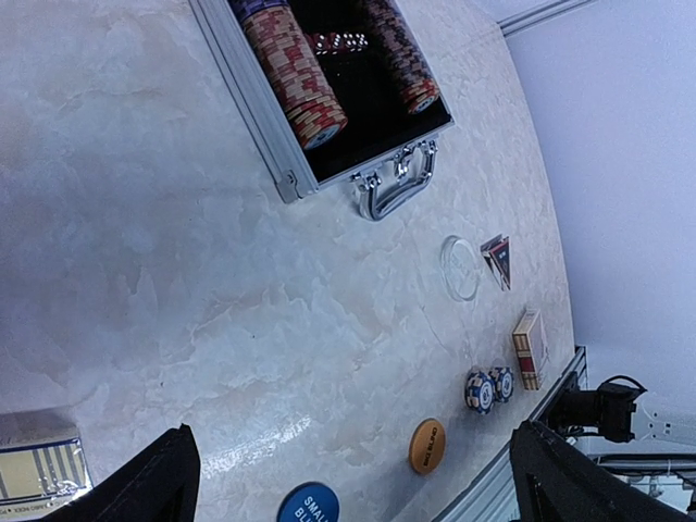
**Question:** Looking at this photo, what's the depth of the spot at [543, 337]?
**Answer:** 18.4 inches

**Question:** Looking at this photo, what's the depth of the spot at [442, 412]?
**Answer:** 12.6 inches

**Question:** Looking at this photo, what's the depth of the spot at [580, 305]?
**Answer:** 27.7 inches

